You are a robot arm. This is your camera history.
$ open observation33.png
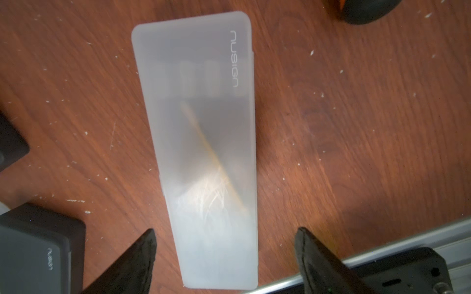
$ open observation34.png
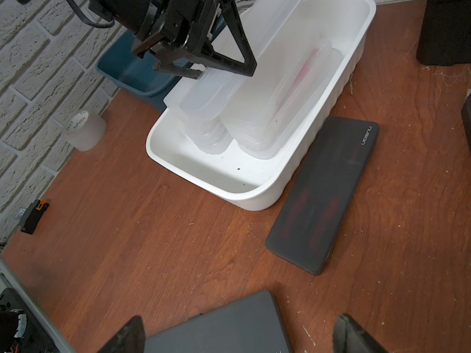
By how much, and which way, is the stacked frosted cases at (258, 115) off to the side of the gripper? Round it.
Right 2 centimetres
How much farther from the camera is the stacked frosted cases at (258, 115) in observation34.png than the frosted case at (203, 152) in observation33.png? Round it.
18 centimetres
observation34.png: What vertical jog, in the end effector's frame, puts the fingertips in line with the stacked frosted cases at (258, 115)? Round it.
Up 5 centimetres
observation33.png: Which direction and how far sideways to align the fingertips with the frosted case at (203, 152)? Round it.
Left 2 centimetres
